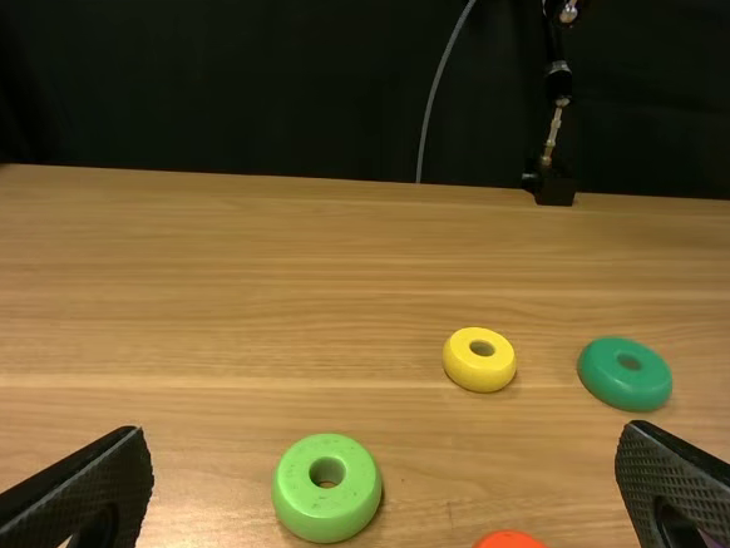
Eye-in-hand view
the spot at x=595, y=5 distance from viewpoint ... 476 mm
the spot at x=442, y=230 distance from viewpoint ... 514 mm
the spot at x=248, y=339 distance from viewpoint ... 345 mm
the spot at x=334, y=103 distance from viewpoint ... 640 mm
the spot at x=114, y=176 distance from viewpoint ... 570 mm
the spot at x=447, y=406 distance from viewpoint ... 303 mm
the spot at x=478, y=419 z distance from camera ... 296 mm
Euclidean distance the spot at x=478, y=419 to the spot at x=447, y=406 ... 20 mm
